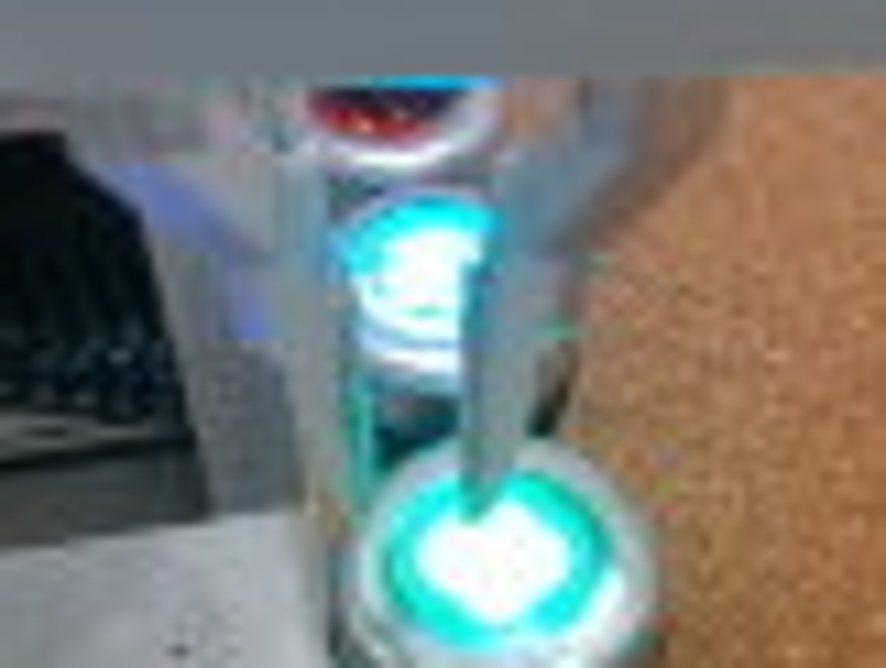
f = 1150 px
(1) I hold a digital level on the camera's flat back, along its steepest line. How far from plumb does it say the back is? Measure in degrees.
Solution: 46°
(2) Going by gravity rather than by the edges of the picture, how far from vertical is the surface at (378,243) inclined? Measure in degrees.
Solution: 85°
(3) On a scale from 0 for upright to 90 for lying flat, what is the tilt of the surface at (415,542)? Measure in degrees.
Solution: 81°
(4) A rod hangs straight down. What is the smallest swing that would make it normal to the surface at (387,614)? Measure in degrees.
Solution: 28°
